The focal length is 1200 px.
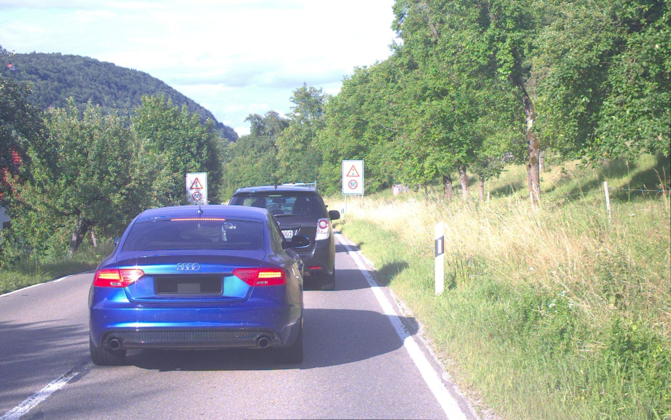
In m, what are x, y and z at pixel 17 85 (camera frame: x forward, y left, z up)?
(29.26, 7.71, 2.90)

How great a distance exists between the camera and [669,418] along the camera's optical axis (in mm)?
7140

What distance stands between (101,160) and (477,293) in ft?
111

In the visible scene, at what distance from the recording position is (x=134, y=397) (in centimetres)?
900

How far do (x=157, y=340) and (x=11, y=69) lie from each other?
21.1 metres

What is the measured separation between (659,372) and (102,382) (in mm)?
4356

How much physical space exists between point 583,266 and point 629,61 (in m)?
12.7

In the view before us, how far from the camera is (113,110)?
48.4 meters

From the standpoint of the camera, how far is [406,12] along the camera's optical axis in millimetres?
47026

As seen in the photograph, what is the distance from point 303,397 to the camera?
8.90 metres

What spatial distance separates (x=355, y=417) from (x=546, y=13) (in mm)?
23806

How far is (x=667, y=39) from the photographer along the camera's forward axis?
24071 millimetres

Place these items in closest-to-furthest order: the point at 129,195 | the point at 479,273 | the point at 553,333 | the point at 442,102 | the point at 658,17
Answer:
the point at 553,333 < the point at 479,273 < the point at 658,17 < the point at 442,102 < the point at 129,195

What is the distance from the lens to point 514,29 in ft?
99.1

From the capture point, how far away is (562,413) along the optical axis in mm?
7749

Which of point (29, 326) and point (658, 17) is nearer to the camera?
point (29, 326)

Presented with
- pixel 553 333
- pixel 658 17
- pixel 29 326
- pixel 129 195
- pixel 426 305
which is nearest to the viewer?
pixel 553 333

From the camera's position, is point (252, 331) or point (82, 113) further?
point (82, 113)

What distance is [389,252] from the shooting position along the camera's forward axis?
90.9 ft

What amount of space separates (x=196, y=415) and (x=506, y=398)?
7.18 ft

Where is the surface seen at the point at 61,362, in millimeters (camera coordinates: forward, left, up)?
(10877, 2469, -1410)

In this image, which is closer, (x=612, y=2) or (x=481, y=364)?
(x=481, y=364)

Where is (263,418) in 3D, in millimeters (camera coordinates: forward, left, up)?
(8004, 466, -1411)
